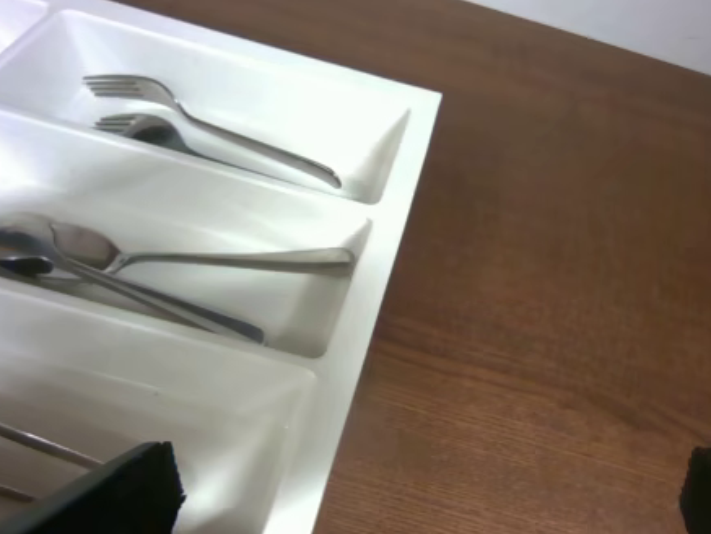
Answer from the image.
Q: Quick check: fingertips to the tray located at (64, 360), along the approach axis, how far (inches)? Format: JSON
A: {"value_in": 6.2}
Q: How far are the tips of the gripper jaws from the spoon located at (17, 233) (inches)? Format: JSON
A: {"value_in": 12.7}
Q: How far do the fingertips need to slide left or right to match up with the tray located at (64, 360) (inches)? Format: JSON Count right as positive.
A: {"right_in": -7.5}
